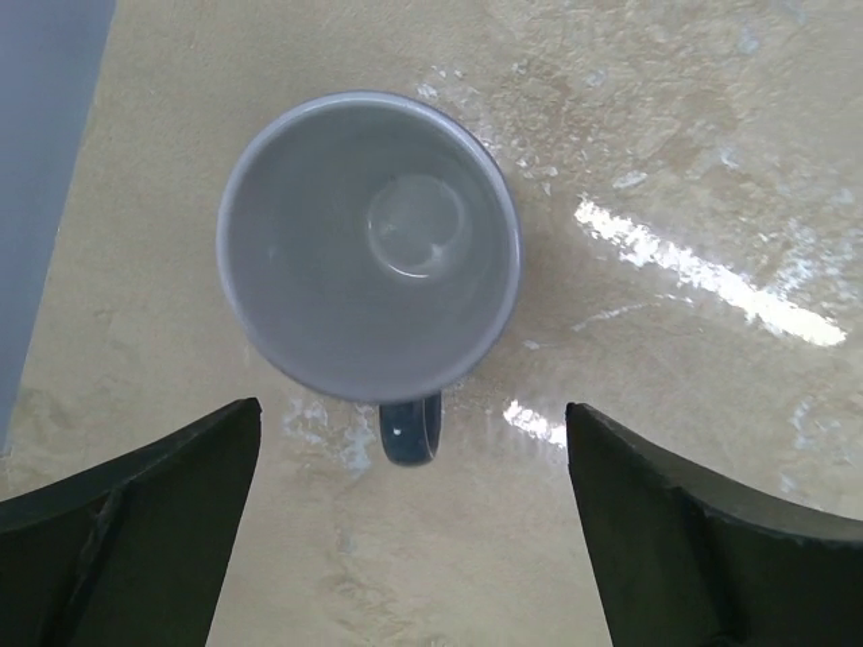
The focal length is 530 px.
**Question:** Can you estimate how wide the grey mug at (370, 235) actually is?
**Answer:** The real width of the grey mug at (370, 235) is roughly 6.7 centimetres.

